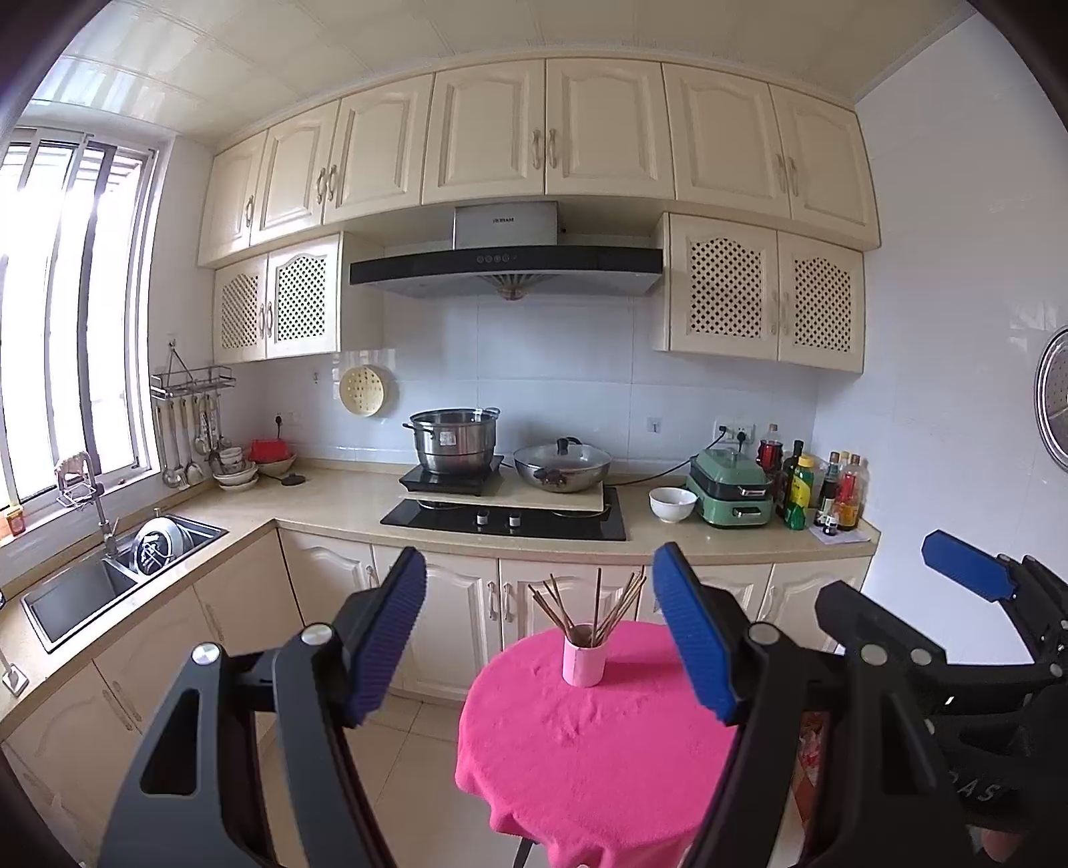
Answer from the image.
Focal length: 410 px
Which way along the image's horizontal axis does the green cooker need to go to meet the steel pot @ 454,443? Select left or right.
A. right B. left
B. left
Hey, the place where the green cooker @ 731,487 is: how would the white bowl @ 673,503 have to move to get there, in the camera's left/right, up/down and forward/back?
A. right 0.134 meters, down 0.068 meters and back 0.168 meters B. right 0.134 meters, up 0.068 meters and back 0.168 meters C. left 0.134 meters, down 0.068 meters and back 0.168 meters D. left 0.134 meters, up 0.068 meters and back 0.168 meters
B. right 0.134 meters, up 0.068 meters and back 0.168 meters
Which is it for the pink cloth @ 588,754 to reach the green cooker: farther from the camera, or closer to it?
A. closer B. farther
B. farther
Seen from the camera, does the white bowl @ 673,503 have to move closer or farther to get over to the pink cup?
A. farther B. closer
B. closer
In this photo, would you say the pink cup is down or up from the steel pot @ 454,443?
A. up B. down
B. down
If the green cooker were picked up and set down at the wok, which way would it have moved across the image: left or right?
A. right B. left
B. left
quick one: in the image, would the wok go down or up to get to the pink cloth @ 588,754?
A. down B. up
A. down
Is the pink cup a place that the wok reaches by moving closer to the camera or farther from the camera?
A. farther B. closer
B. closer
